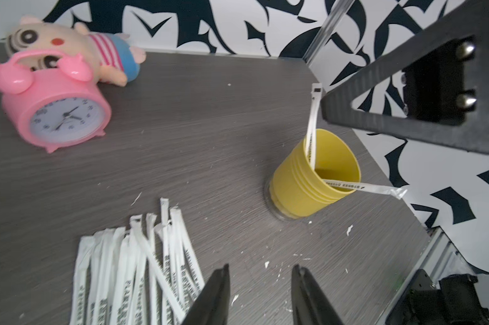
### By how much should the gripper move forward to bring its tips level with the pink alarm clock?
approximately 212 mm

### L/R offset to the pink alarm clock from the tips?
263 mm left

### Give the two-axis move, ignoring depth, that centers the gripper on the striped pig plush.
247 mm left, 73 mm up

